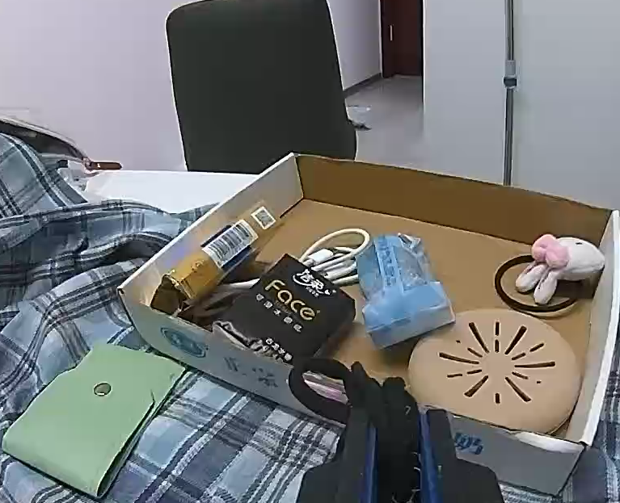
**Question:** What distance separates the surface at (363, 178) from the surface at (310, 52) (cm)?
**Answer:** 75.3 centimetres

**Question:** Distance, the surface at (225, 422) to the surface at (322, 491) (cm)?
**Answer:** 15.6 centimetres

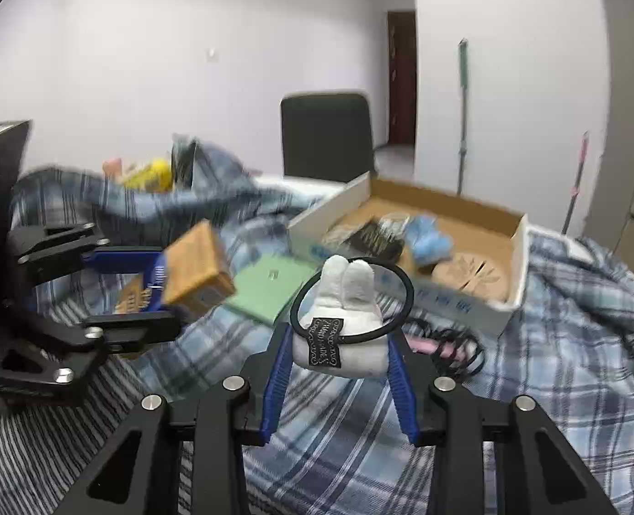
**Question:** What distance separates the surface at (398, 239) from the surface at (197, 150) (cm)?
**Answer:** 29.4 centimetres

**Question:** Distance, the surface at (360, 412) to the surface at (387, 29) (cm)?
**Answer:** 449.8 centimetres

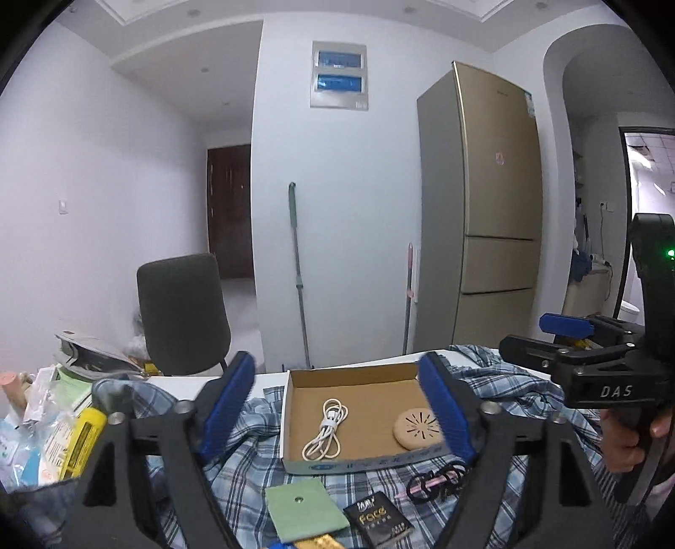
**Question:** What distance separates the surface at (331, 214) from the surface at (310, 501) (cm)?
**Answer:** 131.0 centimetres

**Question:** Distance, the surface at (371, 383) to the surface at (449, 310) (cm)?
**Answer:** 85.9 centimetres

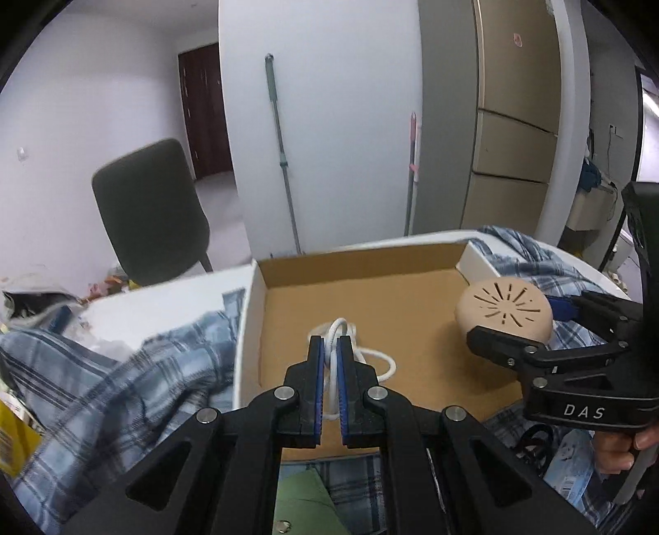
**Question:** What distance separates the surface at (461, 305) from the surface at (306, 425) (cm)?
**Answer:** 14.7 centimetres

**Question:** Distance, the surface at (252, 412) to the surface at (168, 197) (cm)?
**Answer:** 89.1 centimetres

